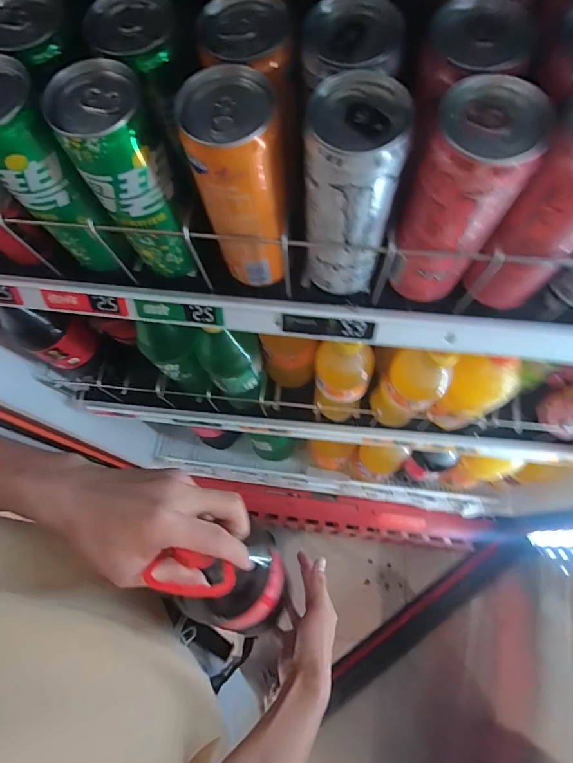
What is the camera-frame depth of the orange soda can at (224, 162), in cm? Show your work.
Opposite edges: (217, 65), (261, 287)
Real size across the line of sight ≈ 15.3 cm
Size in pixels = √((261 − 217)² + (287 − 65)²) = 226 px
Focal length ≈ 400 px
Depth = focal length × real size ÷ size in pixels = 400 × 15.3 ÷ 226 = 27.1 cm
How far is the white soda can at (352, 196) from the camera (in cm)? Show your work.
Opposite edges: (358, 71), (358, 294)
Real size across the line of sight ≈ 15.0 cm
Size in pixels = 294 − 71 = 223 px
Depth = focal length × real size ÷ size in pixels = 400 × 15.0 ÷ 223 = 26.9 cm
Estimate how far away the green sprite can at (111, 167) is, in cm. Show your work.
Opposite edges: (86, 58), (167, 277)
Real size across the line of sight ≈ 16.1 cm
Size in pixels = √((167 − 86)² + (277 − 58)²) = 233 px
Depth = focal length × real size ÷ size in pixels = 400 × 16.1 ÷ 233 = 27.6 cm
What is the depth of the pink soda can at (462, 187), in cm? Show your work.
Opposite edges: (508, 75), (427, 303)
Real size across the line of sight ≈ 15.8 cm
Size in pixels = √((508 − 427)² + (303 − 75)²) = 242 px
Depth = focal length × real size ÷ size in pixels = 400 × 15.8 ÷ 242 = 26.1 cm
